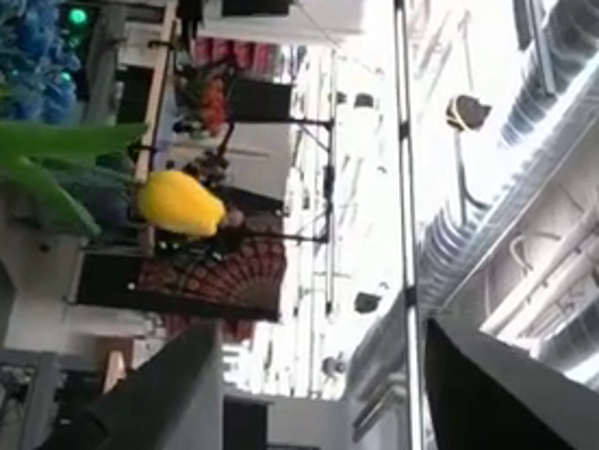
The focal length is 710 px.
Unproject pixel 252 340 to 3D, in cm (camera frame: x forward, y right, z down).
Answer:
(497.8, -33.9, 81.6)

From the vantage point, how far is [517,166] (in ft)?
12.91

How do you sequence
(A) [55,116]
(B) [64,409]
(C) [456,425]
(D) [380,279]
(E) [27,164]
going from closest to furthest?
(C) [456,425]
(E) [27,164]
(A) [55,116]
(B) [64,409]
(D) [380,279]

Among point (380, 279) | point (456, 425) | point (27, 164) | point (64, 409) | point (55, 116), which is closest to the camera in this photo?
point (456, 425)

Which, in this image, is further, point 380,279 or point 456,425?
point 380,279

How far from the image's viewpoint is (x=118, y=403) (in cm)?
7.3

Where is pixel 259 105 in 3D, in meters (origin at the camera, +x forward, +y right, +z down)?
(4.721, -0.277, -0.800)

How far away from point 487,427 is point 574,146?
4003mm

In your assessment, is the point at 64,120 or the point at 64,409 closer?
the point at 64,120

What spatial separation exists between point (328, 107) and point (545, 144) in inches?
70.92

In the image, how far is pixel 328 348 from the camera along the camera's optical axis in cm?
499.8

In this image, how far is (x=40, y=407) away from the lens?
312.8 centimetres

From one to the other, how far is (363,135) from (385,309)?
125.0 cm

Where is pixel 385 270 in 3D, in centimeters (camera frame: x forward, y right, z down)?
(501.4, 59.4, 32.2)

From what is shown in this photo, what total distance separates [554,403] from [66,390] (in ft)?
11.37

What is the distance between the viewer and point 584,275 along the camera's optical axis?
3563 millimetres

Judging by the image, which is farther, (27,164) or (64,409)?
(64,409)

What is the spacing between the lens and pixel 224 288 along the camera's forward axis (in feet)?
15.56

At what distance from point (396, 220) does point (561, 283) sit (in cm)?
147.5

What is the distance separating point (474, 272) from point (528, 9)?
1.70 m

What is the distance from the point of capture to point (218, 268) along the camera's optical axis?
4748 millimetres

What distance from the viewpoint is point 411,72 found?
199.11 inches

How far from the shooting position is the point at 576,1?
318.1 cm
